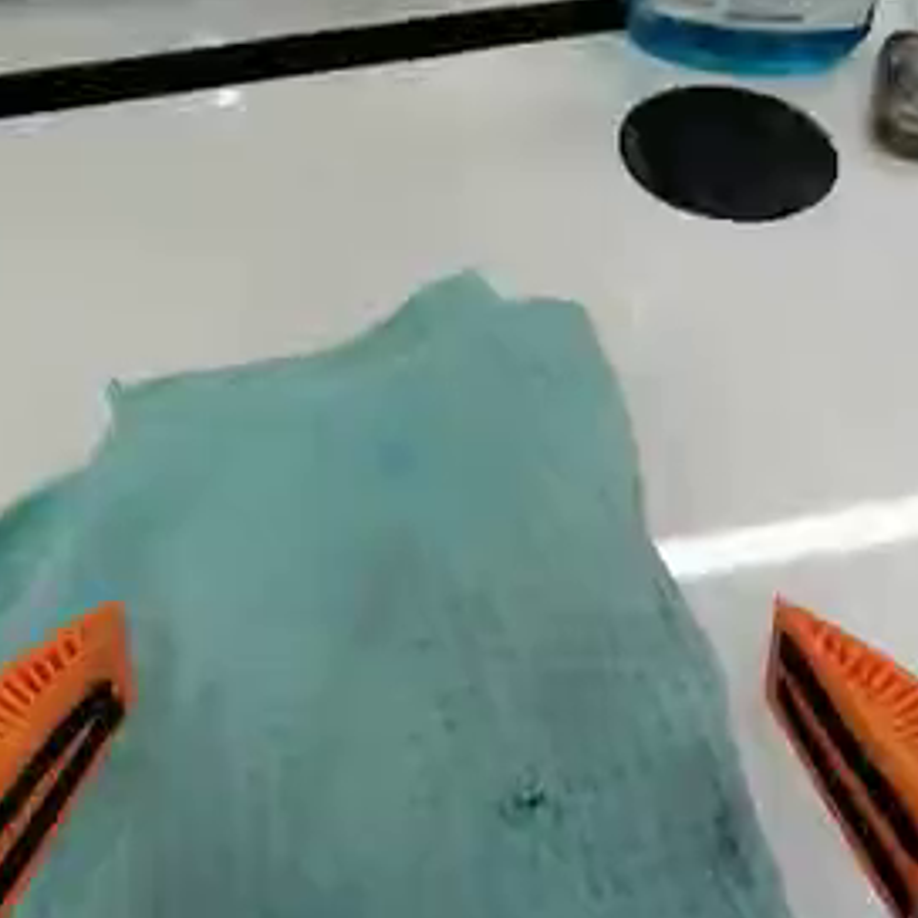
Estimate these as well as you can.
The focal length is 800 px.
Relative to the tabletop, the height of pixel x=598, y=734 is 3 centimeters.
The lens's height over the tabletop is 22 centimeters.
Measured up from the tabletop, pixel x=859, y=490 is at 0 centimeters.
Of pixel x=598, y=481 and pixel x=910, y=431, pixel x=598, y=481 is higher.
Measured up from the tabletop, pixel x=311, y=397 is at 2 centimeters.
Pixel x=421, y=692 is 3 centimeters above the tabletop.
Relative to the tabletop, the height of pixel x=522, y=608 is 3 centimeters.
